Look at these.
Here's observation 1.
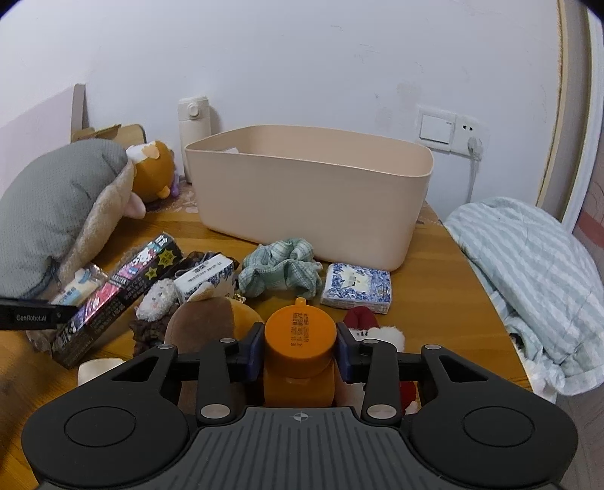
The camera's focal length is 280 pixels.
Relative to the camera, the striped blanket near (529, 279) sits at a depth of 31 centimetres.
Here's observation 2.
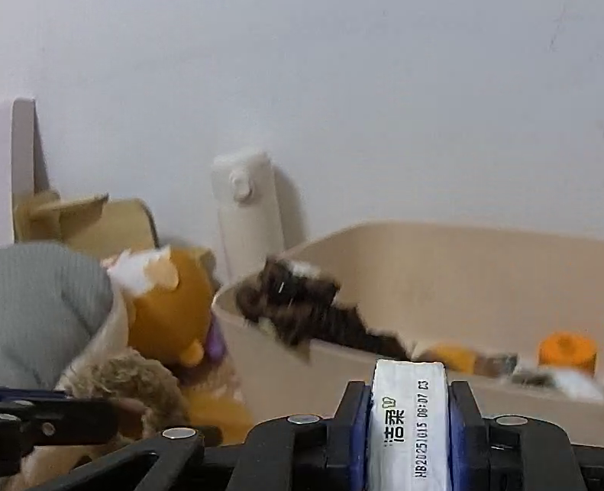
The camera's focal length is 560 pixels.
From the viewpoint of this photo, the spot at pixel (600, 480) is 8 centimetres away.
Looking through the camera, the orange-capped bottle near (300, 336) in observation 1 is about 11 centimetres away.
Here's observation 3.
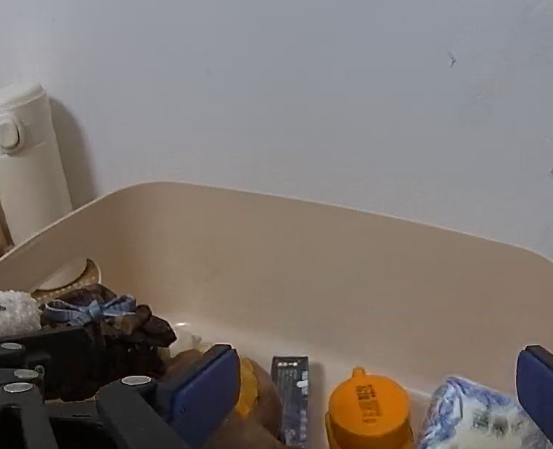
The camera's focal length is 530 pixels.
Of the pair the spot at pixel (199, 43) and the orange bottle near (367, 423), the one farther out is the spot at pixel (199, 43).
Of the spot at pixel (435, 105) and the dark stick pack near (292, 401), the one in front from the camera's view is the dark stick pack near (292, 401).
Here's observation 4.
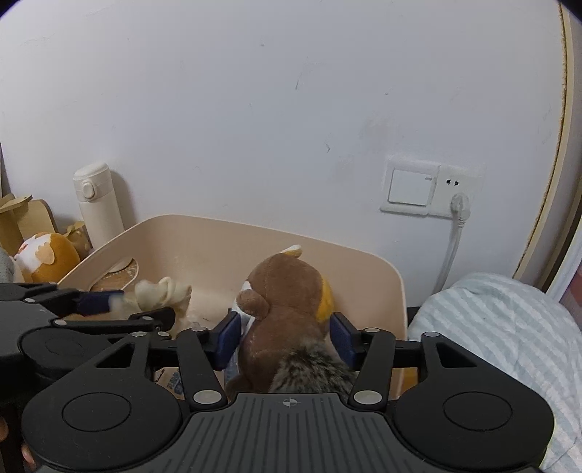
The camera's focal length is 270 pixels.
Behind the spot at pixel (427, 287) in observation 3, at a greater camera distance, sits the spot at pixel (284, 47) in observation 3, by 11 centimetres.
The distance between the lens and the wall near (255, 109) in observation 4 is 33 centimetres.
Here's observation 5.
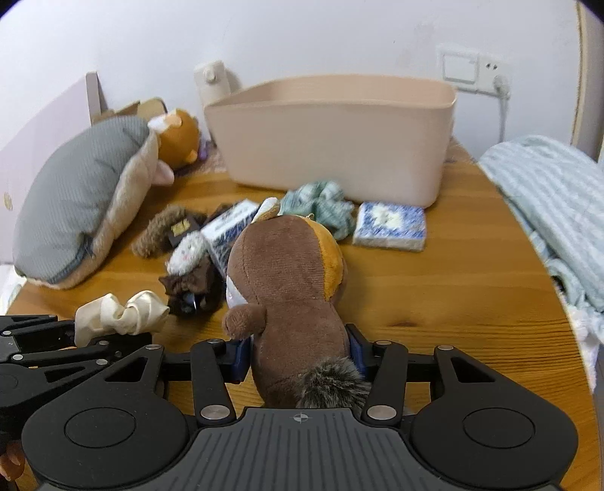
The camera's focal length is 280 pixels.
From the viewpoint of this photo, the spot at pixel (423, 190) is 25 centimetres away.
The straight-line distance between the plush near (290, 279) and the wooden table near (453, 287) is 16 centimetres.
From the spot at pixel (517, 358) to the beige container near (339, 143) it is 24 centimetres.
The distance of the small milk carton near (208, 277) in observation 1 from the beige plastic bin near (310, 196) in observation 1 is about 13 centimetres.
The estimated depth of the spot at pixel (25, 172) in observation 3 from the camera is 43 centimetres.
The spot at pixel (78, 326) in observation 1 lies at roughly 18 centimetres from the camera.
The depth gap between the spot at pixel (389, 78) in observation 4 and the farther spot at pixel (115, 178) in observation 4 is 8 centimetres.
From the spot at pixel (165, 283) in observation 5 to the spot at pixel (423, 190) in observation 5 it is 25 centimetres.
